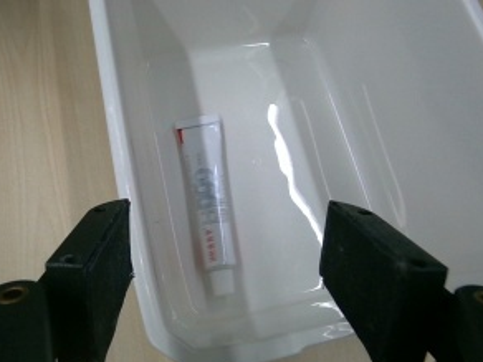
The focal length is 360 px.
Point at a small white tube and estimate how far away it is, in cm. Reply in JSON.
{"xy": [200, 138], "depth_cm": 28.8}
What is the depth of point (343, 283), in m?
0.09
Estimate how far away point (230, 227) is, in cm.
27.0
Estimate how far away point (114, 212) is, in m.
0.09
